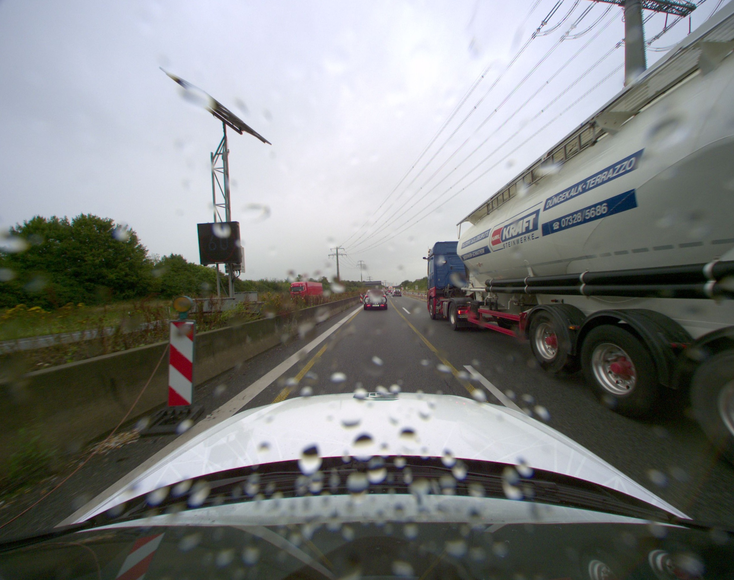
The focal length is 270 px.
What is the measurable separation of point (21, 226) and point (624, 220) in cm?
5103

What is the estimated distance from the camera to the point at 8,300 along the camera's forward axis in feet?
88.5

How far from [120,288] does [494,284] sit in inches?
1825

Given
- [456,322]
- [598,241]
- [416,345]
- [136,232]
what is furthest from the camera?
[136,232]

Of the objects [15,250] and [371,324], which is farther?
[15,250]

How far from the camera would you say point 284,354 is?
6.61 metres

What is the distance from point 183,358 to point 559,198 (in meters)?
5.65

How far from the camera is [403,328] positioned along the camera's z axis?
10549 millimetres

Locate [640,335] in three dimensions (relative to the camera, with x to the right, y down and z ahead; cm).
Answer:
(286, 49, 292)

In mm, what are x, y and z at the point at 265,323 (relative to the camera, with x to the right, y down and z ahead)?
(-2857, 930, 7379)

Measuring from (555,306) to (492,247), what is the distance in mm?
2526

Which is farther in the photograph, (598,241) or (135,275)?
(135,275)

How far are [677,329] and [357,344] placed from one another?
244 inches

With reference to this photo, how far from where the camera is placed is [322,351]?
6.99 metres

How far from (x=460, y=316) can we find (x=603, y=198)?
6.03m

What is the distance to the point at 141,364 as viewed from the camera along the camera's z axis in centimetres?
356

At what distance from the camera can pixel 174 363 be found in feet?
11.0

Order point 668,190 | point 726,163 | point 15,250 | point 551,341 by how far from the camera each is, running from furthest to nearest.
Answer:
1. point 15,250
2. point 551,341
3. point 668,190
4. point 726,163

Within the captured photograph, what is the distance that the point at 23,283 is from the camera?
29146 mm

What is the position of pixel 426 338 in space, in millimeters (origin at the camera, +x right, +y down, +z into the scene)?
(1643, 1521, 8383)

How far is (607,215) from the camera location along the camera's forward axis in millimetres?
3291

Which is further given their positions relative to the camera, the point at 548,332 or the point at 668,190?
the point at 548,332

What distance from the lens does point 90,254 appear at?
108 ft
